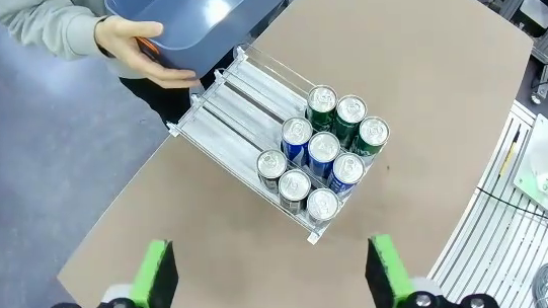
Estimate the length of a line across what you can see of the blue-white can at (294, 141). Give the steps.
True size ≈ 4.3 cm
Edge pixels: (282, 141), (308, 141)
Size in the image = 308 − 282 = 26 px
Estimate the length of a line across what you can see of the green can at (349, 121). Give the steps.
True size ≈ 4.2 cm
Edge pixels: (335, 114), (358, 125)
Size in the image = √((358 − 335)² + (125 − 114)²) = 25 px
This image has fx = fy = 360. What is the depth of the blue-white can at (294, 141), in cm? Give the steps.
Distance from the camera = focal length × true size / size in the image = 360 × 4.3 / 26 = 59.5 cm
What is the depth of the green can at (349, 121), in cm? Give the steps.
Distance from the camera = focal length × true size / size in the image = 360 × 4.2 / 25 = 60.5 cm
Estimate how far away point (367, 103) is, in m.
0.761
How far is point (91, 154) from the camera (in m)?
1.700
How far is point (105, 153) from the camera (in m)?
1.699
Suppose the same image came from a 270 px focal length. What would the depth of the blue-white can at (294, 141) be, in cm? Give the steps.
Distance from the camera = focal length × true size / size in the image = 270 × 4.3 / 26 = 44.7 cm
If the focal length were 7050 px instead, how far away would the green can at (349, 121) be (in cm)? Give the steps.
Distance from the camera = focal length × true size / size in the image = 7050 × 4.2 / 25 = 1184.4 cm
